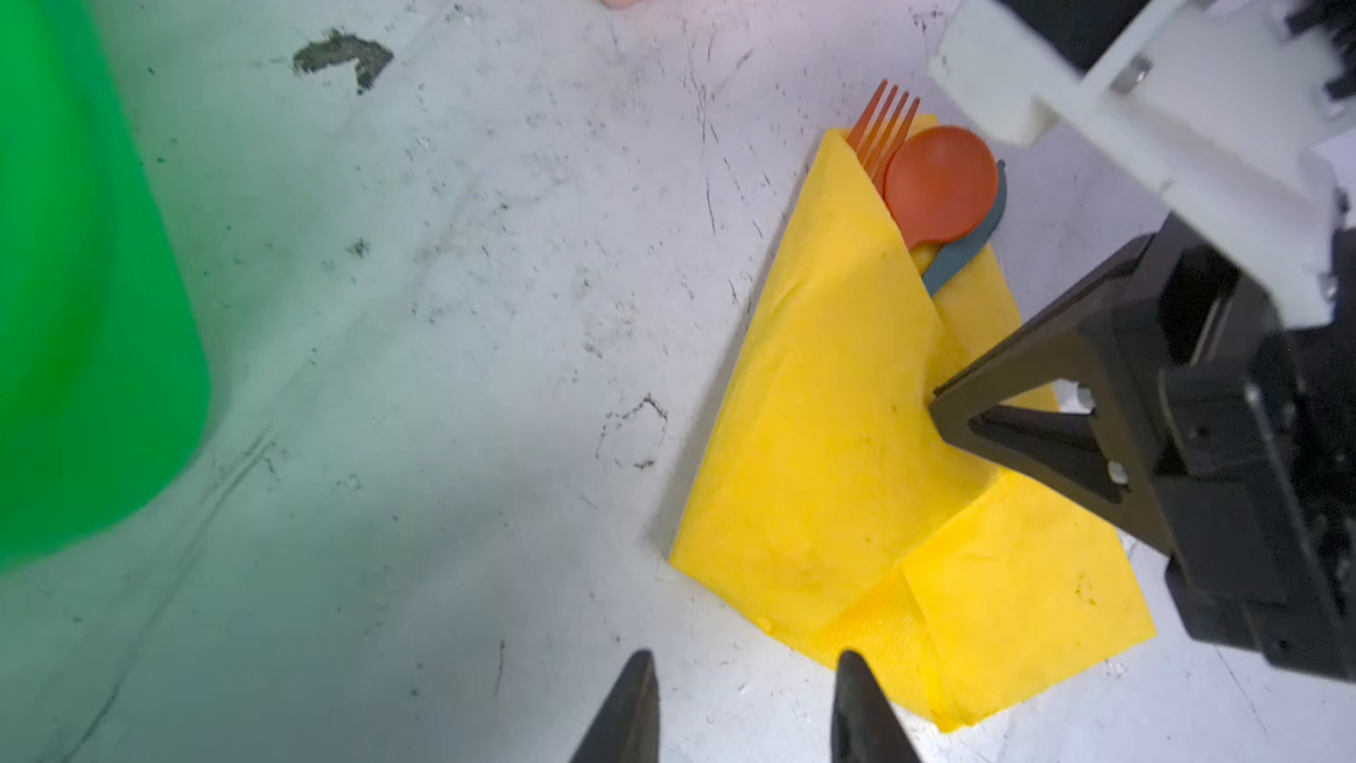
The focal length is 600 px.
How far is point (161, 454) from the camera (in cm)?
15.5
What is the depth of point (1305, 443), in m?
0.107
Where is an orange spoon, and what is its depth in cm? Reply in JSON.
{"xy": [939, 178], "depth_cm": 22.6}
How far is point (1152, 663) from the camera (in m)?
0.202
